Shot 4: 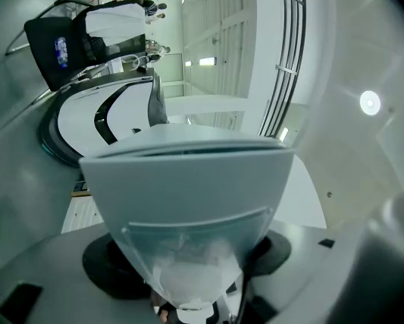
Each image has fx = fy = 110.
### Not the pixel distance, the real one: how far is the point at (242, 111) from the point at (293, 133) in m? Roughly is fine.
Approx. 1.7 m

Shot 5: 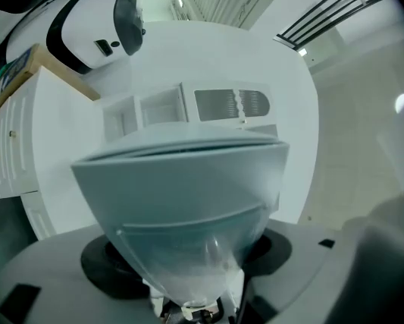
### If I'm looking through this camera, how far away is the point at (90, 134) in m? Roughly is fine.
Approx. 0.4 m

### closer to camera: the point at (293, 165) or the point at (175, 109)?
The point at (175, 109)

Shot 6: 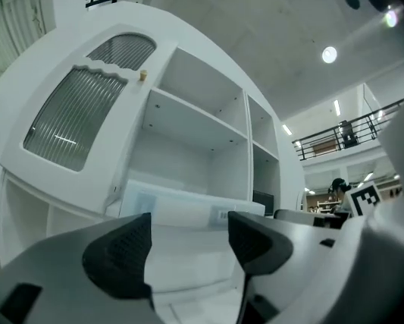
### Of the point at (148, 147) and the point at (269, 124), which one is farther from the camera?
The point at (269, 124)

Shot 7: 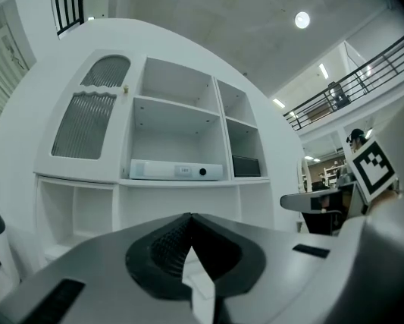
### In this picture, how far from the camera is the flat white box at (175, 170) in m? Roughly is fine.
Approx. 0.4 m

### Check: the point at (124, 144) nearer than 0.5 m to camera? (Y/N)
Y

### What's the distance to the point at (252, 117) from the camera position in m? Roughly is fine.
Approx. 0.7 m

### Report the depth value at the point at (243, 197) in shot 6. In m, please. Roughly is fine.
Approx. 0.4 m

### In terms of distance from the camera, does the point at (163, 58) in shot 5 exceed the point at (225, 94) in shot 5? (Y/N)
Y

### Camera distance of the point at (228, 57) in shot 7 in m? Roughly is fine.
Approx. 2.9 m

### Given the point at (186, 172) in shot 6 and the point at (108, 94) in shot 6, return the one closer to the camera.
The point at (108, 94) in shot 6

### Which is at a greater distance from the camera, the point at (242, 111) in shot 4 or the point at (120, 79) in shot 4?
The point at (242, 111) in shot 4

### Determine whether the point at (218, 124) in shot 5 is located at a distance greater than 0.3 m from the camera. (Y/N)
Y

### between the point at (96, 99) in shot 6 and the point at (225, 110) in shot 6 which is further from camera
The point at (225, 110) in shot 6

